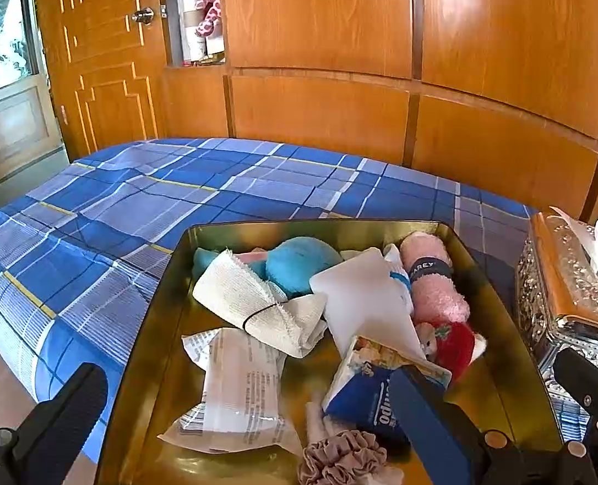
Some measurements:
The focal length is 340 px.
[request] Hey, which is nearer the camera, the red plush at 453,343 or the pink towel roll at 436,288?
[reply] The red plush
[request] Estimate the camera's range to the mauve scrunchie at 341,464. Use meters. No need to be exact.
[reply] 0.15 m
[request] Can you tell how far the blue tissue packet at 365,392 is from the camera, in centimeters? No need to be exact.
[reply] 19 cm
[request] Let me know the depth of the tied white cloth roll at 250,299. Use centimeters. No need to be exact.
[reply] 24 cm
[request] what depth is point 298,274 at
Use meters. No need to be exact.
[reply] 0.25 m
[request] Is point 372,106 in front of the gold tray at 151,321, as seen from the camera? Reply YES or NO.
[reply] NO
